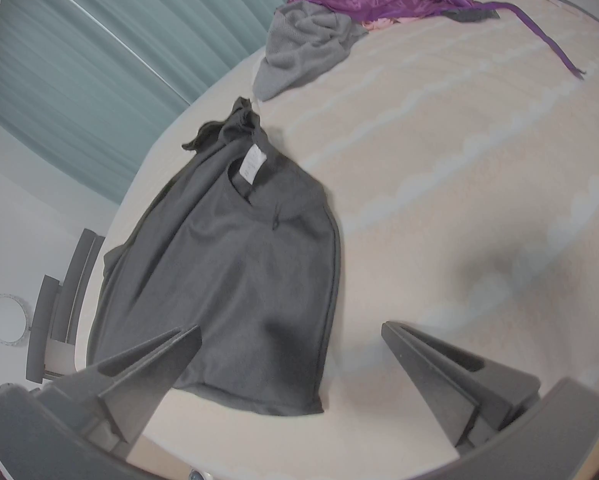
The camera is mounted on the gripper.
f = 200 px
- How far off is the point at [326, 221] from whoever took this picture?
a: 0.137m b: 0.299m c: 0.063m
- a
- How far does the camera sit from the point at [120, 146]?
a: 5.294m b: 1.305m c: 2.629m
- b
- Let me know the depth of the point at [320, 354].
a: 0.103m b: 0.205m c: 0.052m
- a
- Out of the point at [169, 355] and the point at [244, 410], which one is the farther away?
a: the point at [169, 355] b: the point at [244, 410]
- b
